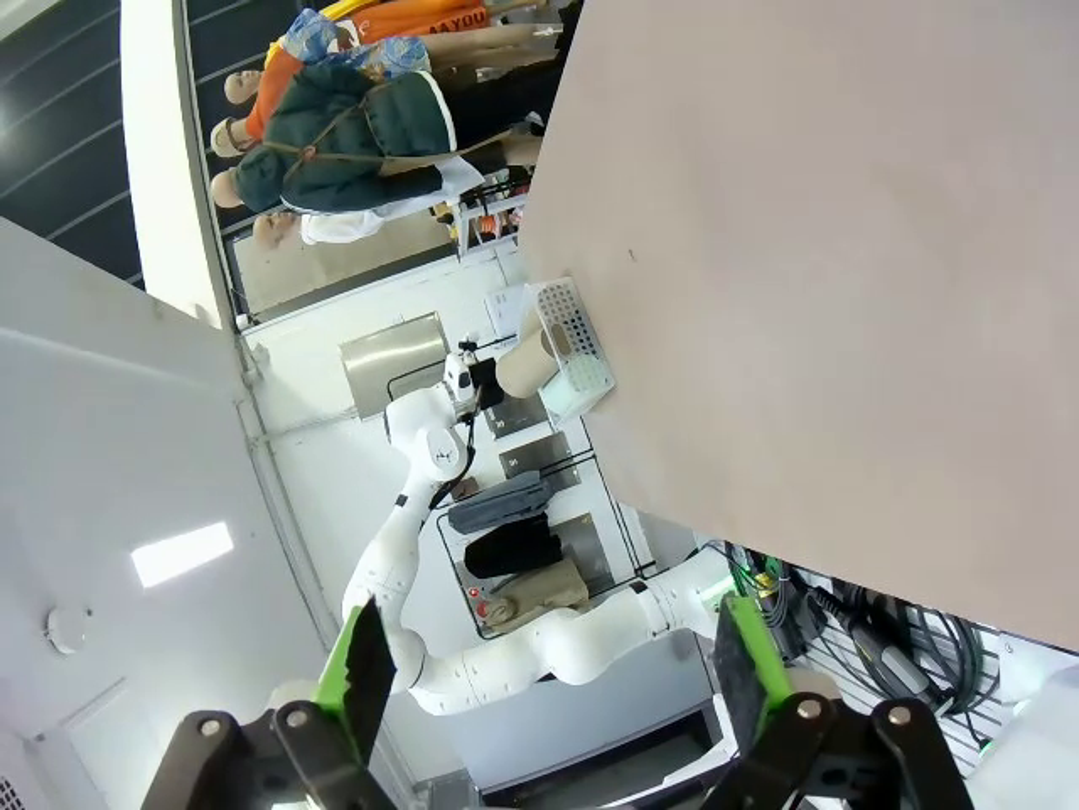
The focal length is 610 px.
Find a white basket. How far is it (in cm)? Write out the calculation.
Location: (582, 380)
Edge pixels: (536, 285), (586, 411)
Size in the image = √((586 - 536)² + (411 - 285)²) = 136 px
True size ≈ 21.0 cm
Depth = focal length · true size / size in the image = 610 · 21.0 / 136 = 94.2 cm
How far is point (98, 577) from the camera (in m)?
1.760
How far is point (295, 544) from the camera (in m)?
3.932
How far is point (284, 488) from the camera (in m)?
4.117
